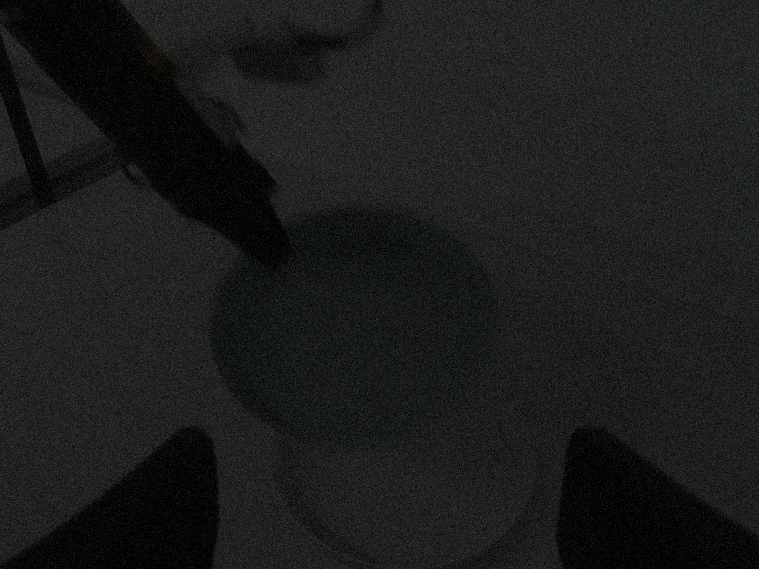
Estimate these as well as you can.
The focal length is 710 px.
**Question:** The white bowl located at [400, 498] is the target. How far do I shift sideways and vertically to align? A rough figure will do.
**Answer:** 3 centimetres to the right; 23 centimetres down.

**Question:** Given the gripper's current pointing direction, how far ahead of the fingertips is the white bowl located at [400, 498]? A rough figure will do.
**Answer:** About 31 centimetres.

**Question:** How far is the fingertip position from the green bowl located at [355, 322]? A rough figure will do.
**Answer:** About 35 centimetres.

